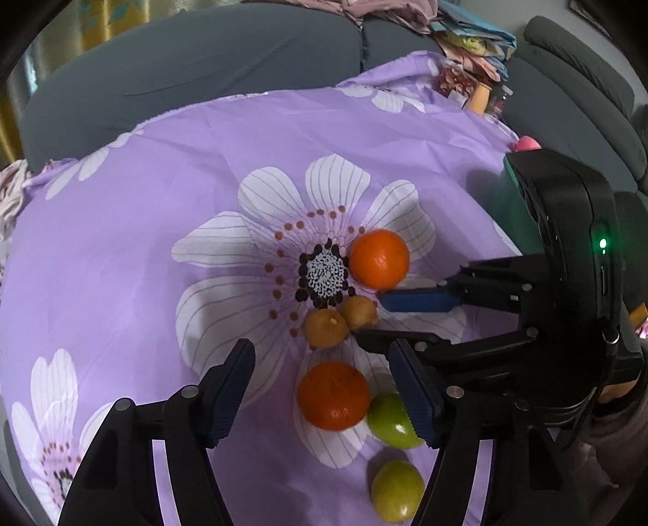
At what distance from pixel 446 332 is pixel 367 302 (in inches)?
2.98

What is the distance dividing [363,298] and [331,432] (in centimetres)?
9.2

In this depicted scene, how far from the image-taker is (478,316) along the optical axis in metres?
0.186

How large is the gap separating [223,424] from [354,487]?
10.5 centimetres

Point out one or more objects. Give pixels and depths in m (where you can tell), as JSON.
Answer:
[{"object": "green fruits", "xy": [393, 421], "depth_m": 0.121}, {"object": "purple flowered cloth", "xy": [122, 242], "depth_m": 0.171}, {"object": "grey sofa", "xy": [202, 61]}]

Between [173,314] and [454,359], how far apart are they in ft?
0.523

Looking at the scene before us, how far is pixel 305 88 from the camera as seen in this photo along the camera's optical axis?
1.340 feet

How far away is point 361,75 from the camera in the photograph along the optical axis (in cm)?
42.6

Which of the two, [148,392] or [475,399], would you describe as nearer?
[475,399]

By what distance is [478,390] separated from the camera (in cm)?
8.3

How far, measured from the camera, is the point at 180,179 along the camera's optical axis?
0.680 ft

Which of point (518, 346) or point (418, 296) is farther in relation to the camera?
point (418, 296)

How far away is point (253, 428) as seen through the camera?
0.364ft

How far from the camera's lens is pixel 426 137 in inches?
12.52

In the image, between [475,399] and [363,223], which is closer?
[475,399]

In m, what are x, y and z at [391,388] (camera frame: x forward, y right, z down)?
(0.157, 0.047, 0.077)

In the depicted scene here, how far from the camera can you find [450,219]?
21.9cm

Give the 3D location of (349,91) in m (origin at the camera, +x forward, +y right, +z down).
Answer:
(0.388, 0.052, -0.363)
